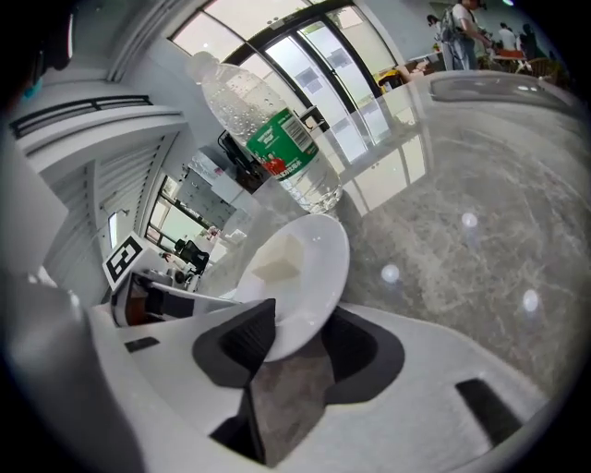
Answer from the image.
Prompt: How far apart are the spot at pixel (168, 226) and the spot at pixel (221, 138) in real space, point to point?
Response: 135.1 inches

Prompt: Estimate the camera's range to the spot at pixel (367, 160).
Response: 7.0 inches

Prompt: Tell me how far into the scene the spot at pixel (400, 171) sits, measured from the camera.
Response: 5.1 inches

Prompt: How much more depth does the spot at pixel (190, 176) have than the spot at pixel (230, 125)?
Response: 91.4 inches

